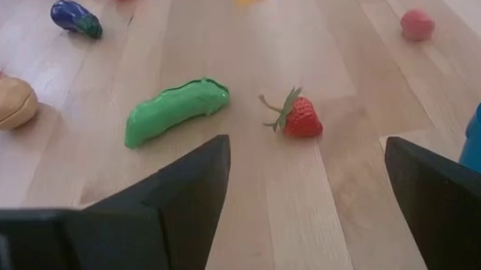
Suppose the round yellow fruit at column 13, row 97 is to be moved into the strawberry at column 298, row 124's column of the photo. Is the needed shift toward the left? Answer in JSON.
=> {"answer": "no"}
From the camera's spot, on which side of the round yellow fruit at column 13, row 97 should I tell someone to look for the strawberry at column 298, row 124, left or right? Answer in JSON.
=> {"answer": "right"}
